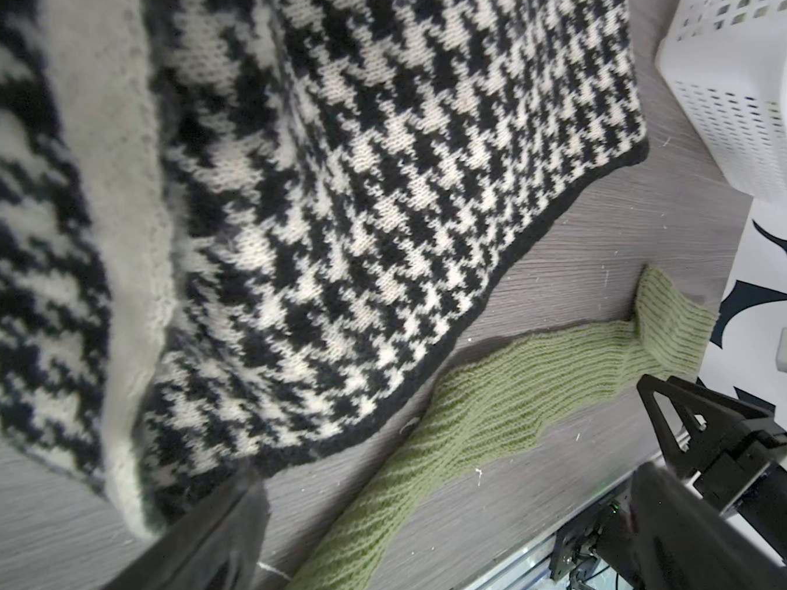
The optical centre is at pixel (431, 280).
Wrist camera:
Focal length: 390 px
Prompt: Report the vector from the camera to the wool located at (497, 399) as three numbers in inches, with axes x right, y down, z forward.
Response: (1.7, 3.6, 11.8)

